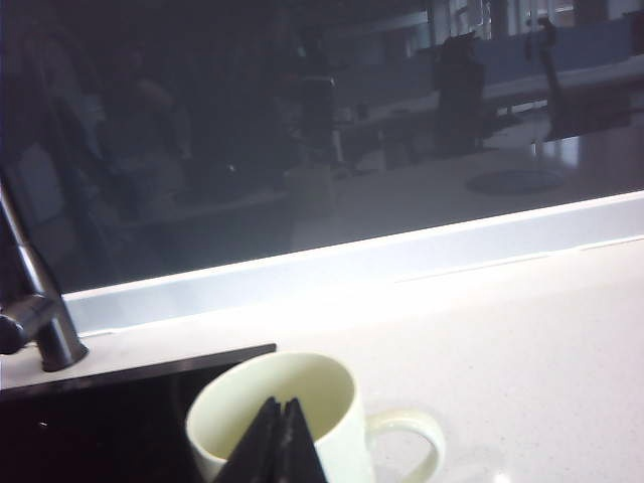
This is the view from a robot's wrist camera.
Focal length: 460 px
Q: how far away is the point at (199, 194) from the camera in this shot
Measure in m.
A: 0.551
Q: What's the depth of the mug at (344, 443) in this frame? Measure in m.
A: 0.208
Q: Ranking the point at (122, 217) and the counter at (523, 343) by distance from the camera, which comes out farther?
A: point at (122, 217)
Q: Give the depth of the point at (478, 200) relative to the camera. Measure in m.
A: 0.563
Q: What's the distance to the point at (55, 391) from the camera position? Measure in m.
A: 0.453
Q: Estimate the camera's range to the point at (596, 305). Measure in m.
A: 0.434
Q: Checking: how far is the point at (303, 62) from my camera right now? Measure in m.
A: 0.509
